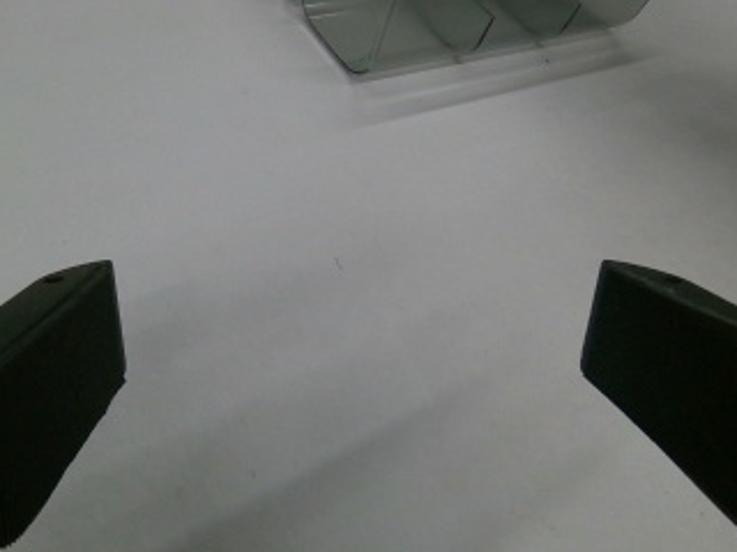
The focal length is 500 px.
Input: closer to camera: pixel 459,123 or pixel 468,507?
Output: pixel 468,507
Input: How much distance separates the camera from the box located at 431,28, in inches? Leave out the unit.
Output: 8.1
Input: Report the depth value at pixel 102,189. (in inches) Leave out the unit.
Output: 5.9
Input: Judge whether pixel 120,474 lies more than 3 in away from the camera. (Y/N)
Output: Y.
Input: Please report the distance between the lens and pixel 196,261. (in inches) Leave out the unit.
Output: 5.8
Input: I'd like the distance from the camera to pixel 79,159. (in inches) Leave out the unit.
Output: 6.0
